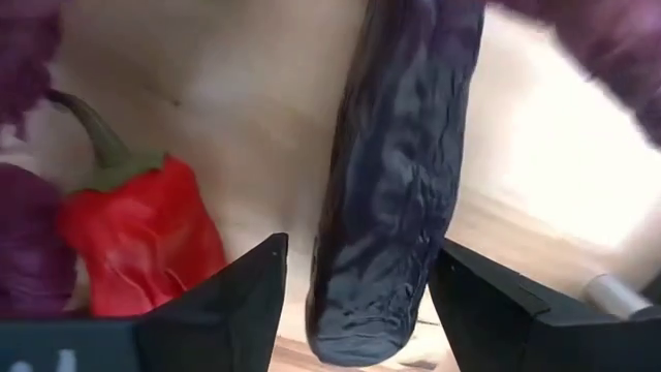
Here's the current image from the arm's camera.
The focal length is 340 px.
### Homework: in the wrist camera image, how far above or below the gripper axis is the dark purple eggplant located at 397,164 (metres)? A rough figure will do.
Up 0.03 m.

### How far is the red pepper located at 145,238 from where the picture was taken (metres)? A rough figure will do.
About 0.09 m.

### How far must the end effector travel sideways and vertically to aim directly at the red pepper located at 145,238 (metres)? A rough figure will do.
Left 0.06 m, then up 0.01 m.

### I want to know how far the dark purple eggplant located at 397,164 is from the camera. In metres, please. A rough figure will do.
About 0.08 m.

